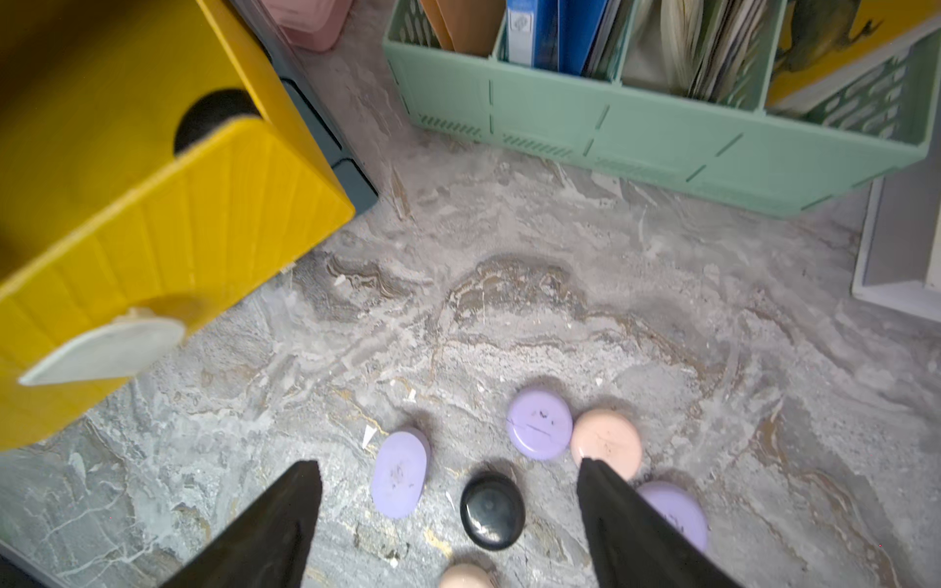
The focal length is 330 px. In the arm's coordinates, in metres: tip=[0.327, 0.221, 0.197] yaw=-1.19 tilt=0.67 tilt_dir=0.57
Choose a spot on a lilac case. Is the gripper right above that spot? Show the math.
Lilac case: at (679, 508)
Where the gripper would land: (485, 399)
Offset right in the picture ≈ 0.133 m
Offset up in the picture ≈ -0.063 m
Picture right, in the arm's axes = (cos(yaw), sin(yaw)) = (cos(-1.19), sin(-1.19)) = (0.372, -0.928)
Picture up, in the arm's axes = (-sin(yaw), cos(yaw)) = (0.928, 0.372)
Move = offset right × picture right + offset up × picture up = 0.133 × (0.372, -0.928) + (-0.063) × (0.928, 0.372) = (-0.009, -0.147) m
New position = tip + move = (0.327, 0.221) + (-0.009, -0.147) = (0.318, 0.074) m
Distance to move = √((-0.009)² + (-0.147)²) = 0.147 m
Lined up (within 0.02 m)? 0.147 ≥ 0.02, so no
